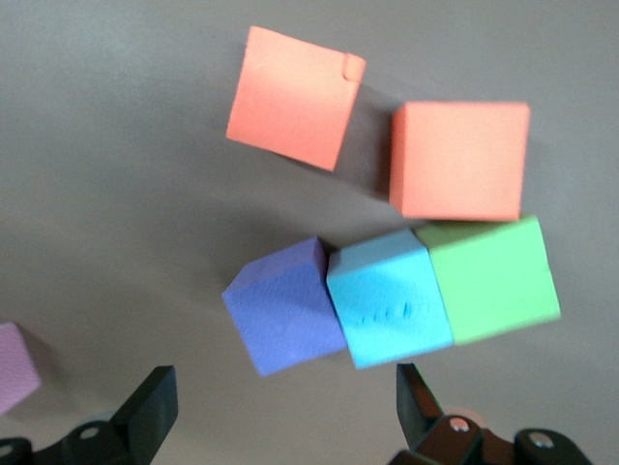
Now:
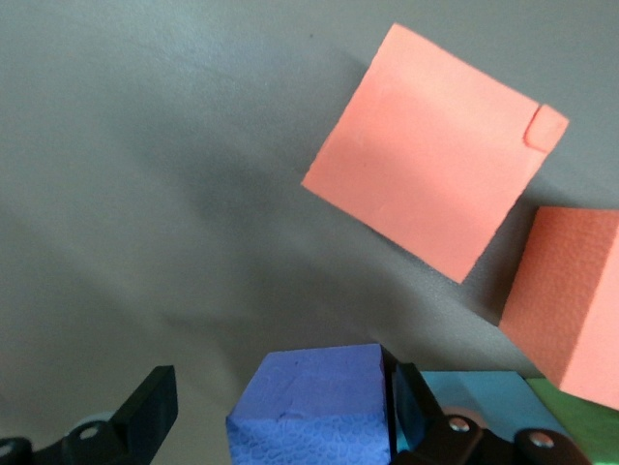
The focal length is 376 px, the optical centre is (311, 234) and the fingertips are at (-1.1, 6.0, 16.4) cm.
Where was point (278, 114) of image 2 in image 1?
[206, 98]
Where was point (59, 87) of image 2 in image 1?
[42, 119]
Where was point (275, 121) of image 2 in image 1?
[205, 103]
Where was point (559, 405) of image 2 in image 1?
[426, 234]
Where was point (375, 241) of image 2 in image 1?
[289, 165]
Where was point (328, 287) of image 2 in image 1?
[272, 208]
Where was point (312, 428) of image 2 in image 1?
[273, 282]
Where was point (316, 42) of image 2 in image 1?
[218, 40]
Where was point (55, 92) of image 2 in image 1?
[40, 123]
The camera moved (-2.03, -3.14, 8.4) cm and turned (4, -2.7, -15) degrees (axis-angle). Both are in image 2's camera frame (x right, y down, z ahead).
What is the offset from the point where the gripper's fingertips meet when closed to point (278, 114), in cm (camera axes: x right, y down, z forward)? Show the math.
Match in image 1: (206, 98)
Lens distortion: small, but the shift is too small to rely on once the turn is undone
Estimated depth ≈ 18.5 cm
Right of the camera = (x − centre x) × depth ÷ focal length = (278 − 311) × 18.5 ÷ 376 = -1.6 cm
Down from the camera = (y − centre y) × depth ÷ focal length = (114 − 234) × 18.5 ÷ 376 = -5.9 cm
From the fingertips = (right, down, depth) − fingertips = (-1.6, -5.9, 18.5) − (-1.1, 6.0, 16.4) = (-0.5, -11.9, 2.1) cm
If I closed now, would that point be between the fingertips? no
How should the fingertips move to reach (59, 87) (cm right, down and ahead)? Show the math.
Match in image 1: (42, 119)
Lens distortion: small
With the camera's turn undone = (42, 119) rotated by (-4, 2.7, 15) degrees = (107, 90)
Disparity in x = 107 − 59 = 48 px
Pixels from centre = 107 − 311 = -204 px
Depth = (focal length × move right − pixels from centre × move ahead) ÷ disparity = (376 × (-2.03) − (-204) × 8.4) ÷ 48 = (-763.28 − (-1713.6)) ÷ 48 = 950.32 ÷ 48 = 19.8 cm
Right of the camera ≈ -13.5 cm
Down from the camera ≈ -7.8 cm
From the fingertips = (right, down, depth) − fingertips = (-13.5, -7.8, 19.8) − (-1.1, 6.0, 16.4) = (-12.4, -13.8, 3.4) cm
If I closed now, would that point be between the fingertips? no
